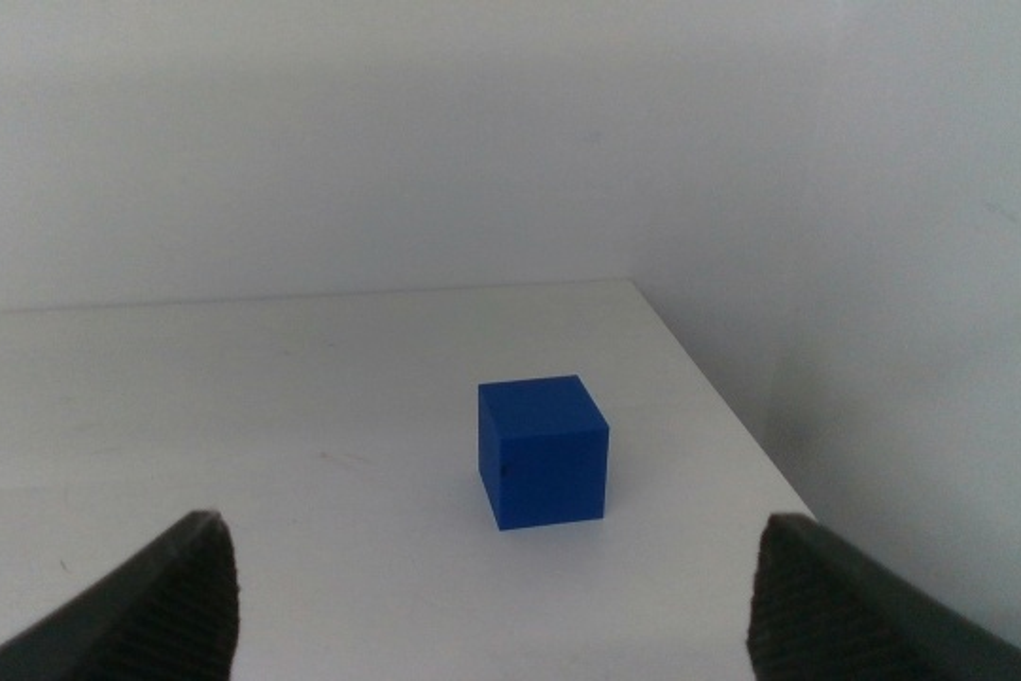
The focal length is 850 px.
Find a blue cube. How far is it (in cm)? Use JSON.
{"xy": [539, 451], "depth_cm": 38.2}
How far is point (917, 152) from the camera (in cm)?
52.9
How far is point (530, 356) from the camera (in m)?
0.563
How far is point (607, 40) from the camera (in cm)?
60.1
